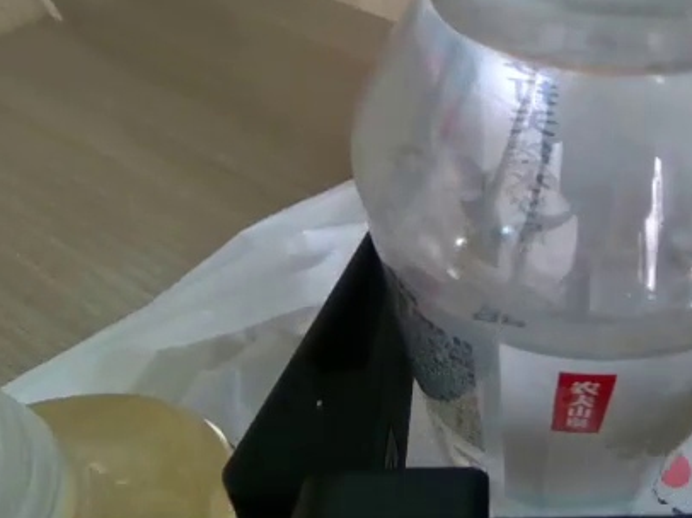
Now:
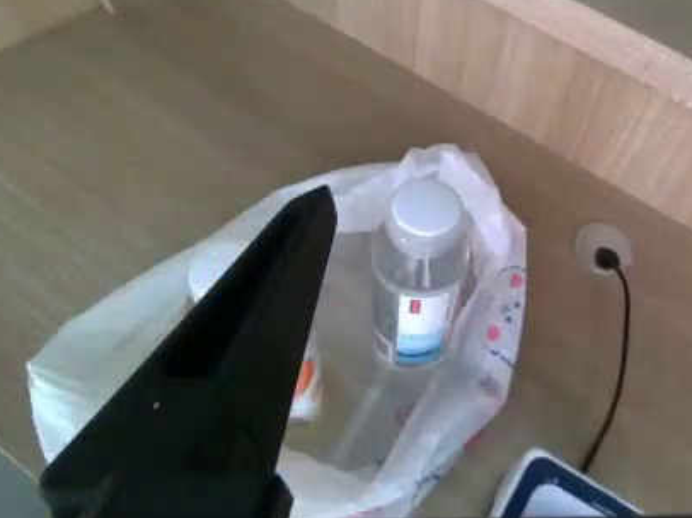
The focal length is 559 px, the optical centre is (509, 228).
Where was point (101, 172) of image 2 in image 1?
out of view
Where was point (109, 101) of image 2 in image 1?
[32, 129]
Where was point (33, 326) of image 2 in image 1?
out of view
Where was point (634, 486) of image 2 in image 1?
out of view
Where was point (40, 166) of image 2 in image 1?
out of view
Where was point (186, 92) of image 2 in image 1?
[145, 106]
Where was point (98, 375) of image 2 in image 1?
out of view
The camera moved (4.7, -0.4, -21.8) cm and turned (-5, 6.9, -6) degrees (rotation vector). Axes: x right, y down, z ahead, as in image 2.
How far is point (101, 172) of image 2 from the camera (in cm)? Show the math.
In image 1: out of view, so can't triangulate
Estimated depth: about 47.3 cm
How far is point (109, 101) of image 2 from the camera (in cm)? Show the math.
In image 1: (32, 129)
Lens distortion: too large to triangulate
Estimated depth: about 51.5 cm
